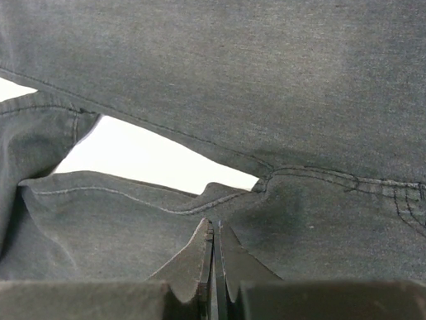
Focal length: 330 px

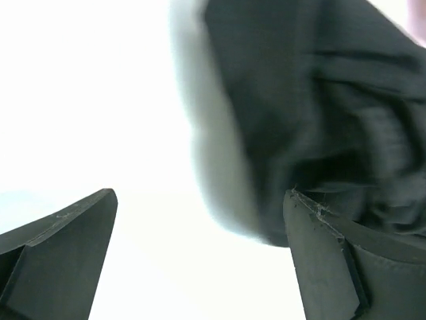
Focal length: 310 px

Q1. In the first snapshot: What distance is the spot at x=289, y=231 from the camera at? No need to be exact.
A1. 21 cm

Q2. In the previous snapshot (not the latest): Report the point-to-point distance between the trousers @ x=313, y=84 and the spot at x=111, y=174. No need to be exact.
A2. 18 cm

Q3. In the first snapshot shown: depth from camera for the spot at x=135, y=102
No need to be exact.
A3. 28 cm

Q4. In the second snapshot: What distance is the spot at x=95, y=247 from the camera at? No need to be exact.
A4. 12 cm

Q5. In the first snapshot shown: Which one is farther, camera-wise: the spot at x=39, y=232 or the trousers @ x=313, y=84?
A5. the spot at x=39, y=232

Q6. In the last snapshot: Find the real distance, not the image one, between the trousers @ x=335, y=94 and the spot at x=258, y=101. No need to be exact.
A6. 5 cm

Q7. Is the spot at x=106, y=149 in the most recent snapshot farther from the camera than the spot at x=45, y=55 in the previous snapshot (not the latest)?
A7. no

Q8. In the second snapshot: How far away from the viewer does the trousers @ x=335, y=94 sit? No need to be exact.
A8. 22 cm

